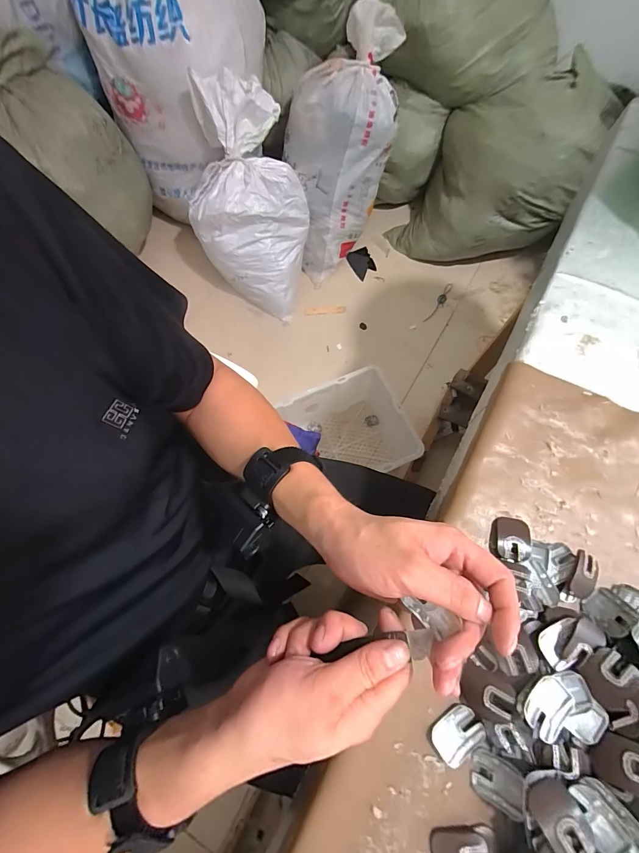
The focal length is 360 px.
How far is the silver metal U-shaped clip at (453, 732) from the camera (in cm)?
28.8
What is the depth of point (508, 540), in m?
0.33
